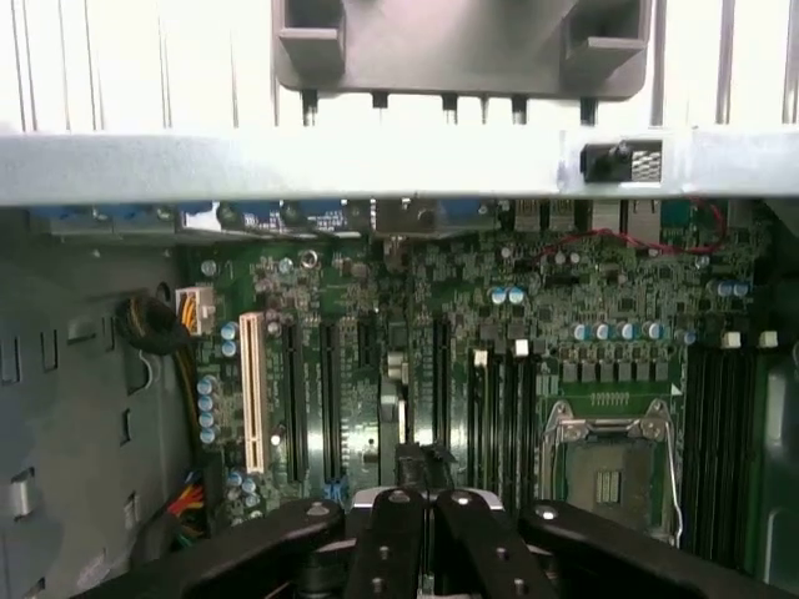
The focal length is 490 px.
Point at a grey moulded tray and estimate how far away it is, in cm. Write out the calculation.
Pixel: (537, 49)
Edges: (275, 49), (646, 49)
Size in the image = 646 - 275 = 371 px
Real size: about 19.2 cm
Distance from the camera = focal length * real size / size in the image = 490 * 19.2 / 371 = 25.4 cm
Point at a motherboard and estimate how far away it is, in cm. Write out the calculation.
Pixel: (519, 342)
Edges: (197, 371), (688, 371)
Size in the image = 688 - 197 = 491 px
Real size: about 27.5 cm
Distance from the camera = focal length * real size / size in the image = 490 * 27.5 / 491 = 27.4 cm
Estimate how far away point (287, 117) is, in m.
0.277
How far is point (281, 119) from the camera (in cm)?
27.6
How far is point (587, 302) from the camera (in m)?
0.271
